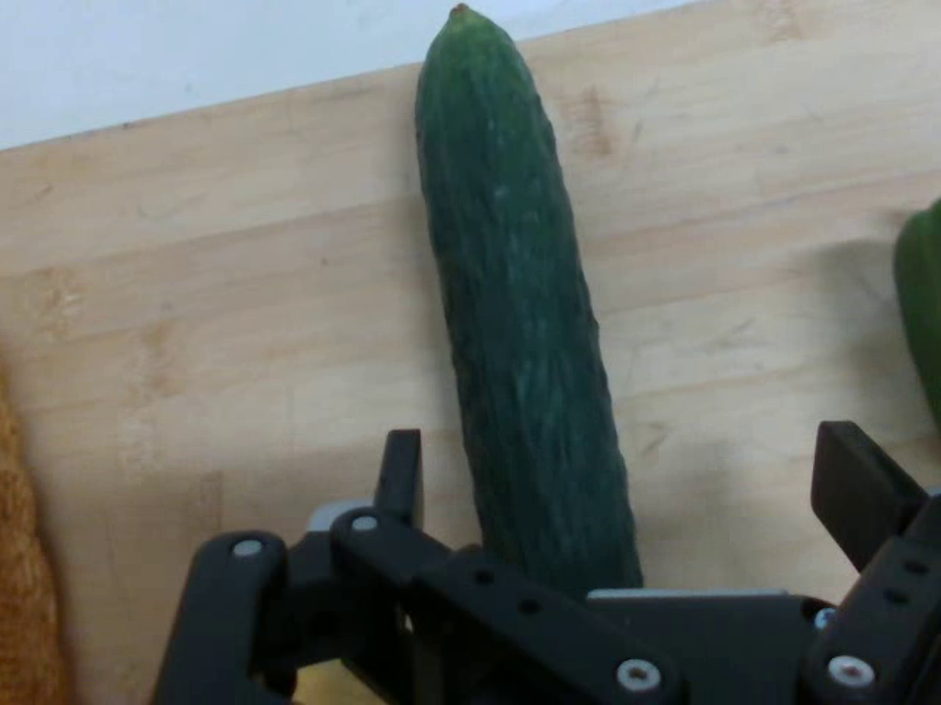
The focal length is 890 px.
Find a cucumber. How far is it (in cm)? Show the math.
Position in the image: (522, 337)
Edges: (446, 315), (587, 288)
Size in pixels = sqrt((587 - 446)**2 + (315 - 288)**2) = 144 px
Physical size ~ 3.4 cm
Depth = focal length * physical size / size in pixels = 890 * 3.4 / 144 = 21.0 cm
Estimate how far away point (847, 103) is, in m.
0.25
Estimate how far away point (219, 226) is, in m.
0.26
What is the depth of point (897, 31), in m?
0.25
